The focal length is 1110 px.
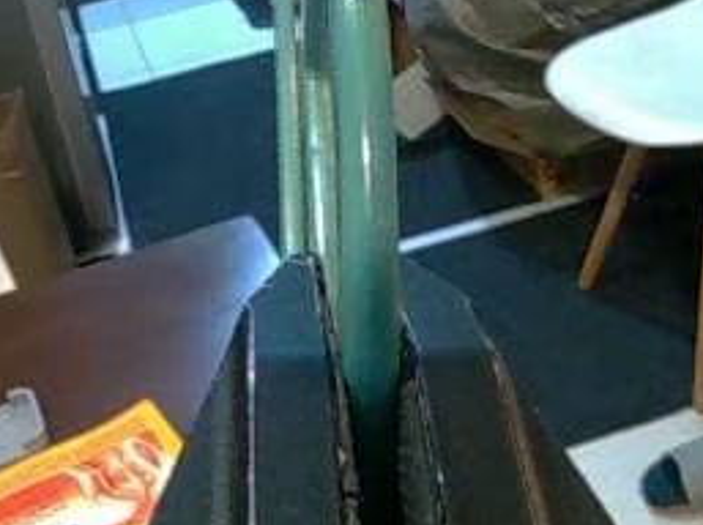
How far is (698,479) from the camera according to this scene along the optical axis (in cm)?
144.9

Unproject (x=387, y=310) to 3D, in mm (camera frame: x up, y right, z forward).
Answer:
(-3, 2, 85)

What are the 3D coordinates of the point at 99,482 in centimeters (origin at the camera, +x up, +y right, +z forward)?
(-10.2, -11.9, 52.9)

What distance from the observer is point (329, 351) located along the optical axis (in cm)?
8.6

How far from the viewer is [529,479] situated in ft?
0.252

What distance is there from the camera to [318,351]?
0.279ft

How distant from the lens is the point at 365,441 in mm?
86

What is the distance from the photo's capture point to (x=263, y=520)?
0.235 ft

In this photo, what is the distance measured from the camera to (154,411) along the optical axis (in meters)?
0.577

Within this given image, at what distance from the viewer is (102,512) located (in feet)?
1.653

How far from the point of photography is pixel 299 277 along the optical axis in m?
0.094
